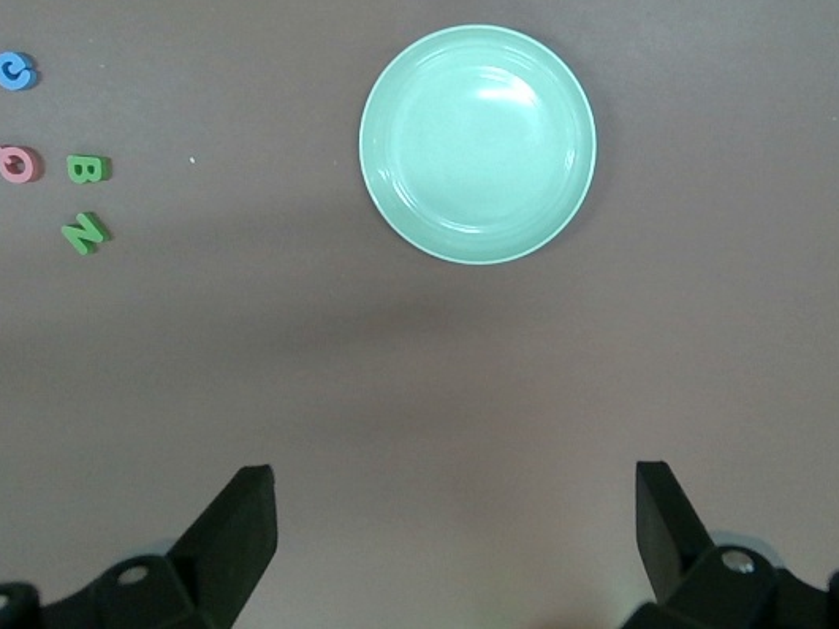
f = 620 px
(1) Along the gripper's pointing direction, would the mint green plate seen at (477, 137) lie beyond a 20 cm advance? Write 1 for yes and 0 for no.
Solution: 1
